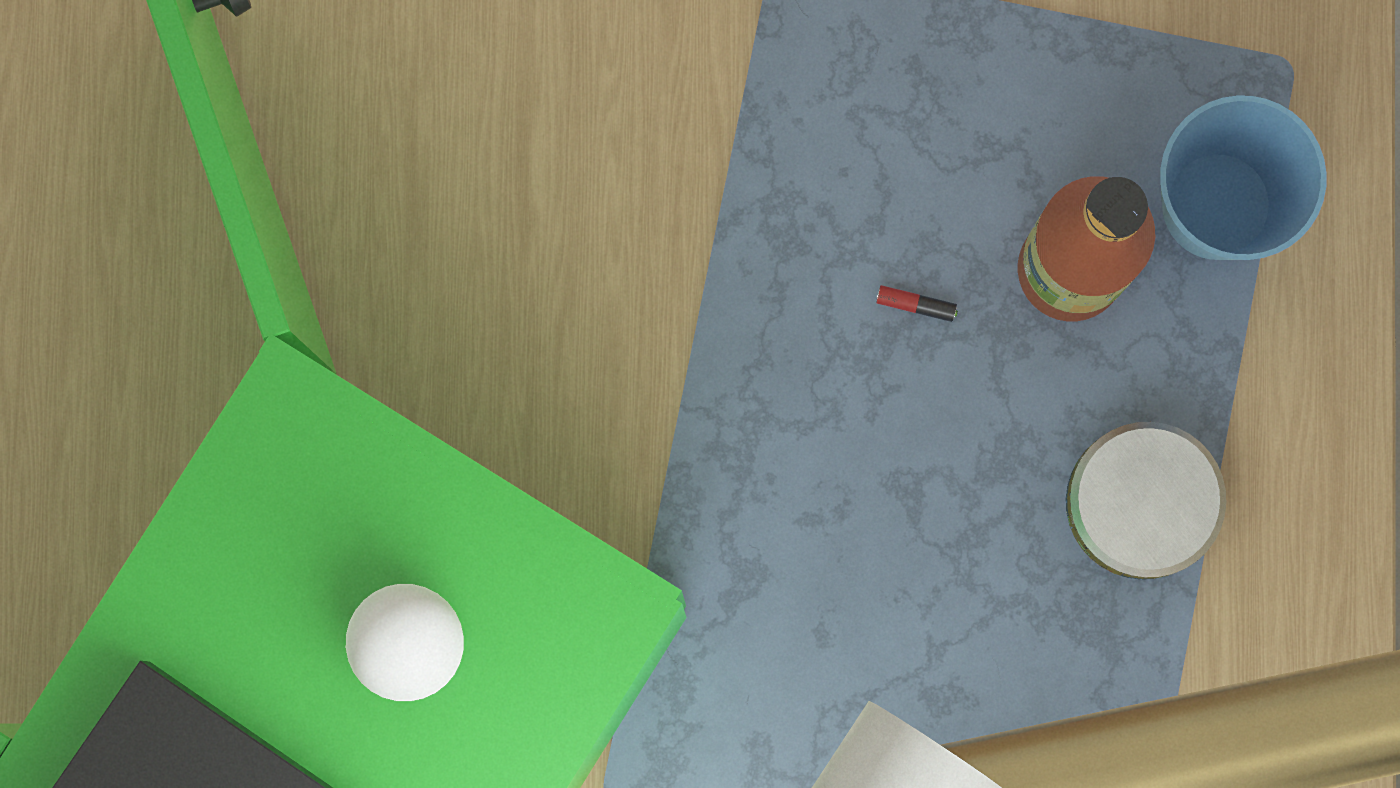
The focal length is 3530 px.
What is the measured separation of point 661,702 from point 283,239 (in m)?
0.328

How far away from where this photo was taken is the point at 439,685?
1.695 m

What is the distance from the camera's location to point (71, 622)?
1.953 m

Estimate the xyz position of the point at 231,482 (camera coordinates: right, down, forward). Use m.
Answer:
(-0.231, 0.044, 1.741)

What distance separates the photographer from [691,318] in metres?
1.967

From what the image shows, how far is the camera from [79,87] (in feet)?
6.502

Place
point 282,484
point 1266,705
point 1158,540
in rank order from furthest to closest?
point 1158,540
point 282,484
point 1266,705

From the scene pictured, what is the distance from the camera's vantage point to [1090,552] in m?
1.925

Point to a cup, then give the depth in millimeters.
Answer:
(1241, 179), 1966 millimeters

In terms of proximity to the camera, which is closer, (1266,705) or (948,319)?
(1266,705)

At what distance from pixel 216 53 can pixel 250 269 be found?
0.670 ft

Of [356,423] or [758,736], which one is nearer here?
[356,423]

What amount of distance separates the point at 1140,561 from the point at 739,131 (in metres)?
0.327

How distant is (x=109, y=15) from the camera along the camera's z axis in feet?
6.514

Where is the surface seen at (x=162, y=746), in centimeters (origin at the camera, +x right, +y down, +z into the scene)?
(-25.9, 17.0, 169.8)

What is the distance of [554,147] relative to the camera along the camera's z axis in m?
1.977

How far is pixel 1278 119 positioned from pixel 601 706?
0.492m

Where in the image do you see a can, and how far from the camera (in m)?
(1146, 500), 1.918 m

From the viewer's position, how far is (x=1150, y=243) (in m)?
1.820
